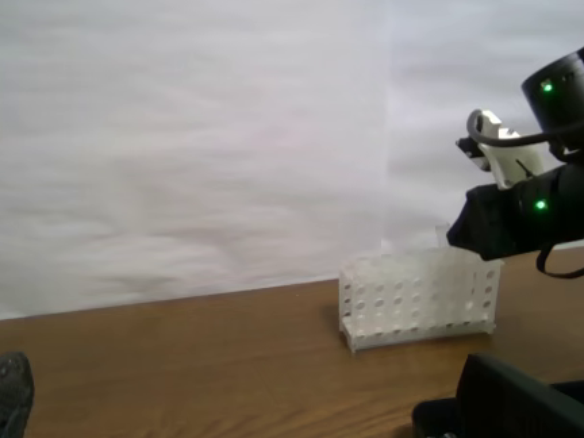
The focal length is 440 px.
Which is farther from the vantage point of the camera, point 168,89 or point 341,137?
point 341,137

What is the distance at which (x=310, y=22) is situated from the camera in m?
0.569

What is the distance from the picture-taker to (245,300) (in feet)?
2.128

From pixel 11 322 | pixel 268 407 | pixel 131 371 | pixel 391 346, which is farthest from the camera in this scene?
pixel 11 322

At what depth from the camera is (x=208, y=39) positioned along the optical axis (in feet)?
1.793

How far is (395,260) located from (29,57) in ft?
1.679

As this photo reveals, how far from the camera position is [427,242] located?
718mm

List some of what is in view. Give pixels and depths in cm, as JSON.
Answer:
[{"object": "white holed block", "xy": [418, 299], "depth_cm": 52.9}, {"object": "white wall", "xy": [89, 134], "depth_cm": 54.7}]

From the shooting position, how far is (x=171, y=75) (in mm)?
548

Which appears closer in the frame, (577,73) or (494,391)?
(494,391)

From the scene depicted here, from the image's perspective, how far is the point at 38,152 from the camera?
0.538 m

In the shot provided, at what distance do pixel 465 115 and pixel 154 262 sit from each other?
0.499 meters

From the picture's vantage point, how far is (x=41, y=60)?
1.663 ft

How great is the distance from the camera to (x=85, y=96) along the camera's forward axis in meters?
0.531

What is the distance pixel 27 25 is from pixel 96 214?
250mm

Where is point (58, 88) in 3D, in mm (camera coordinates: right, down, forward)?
(-294, -165, 521)

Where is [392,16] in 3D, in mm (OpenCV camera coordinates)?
(131, -266, 593)

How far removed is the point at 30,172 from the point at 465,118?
2.011 ft
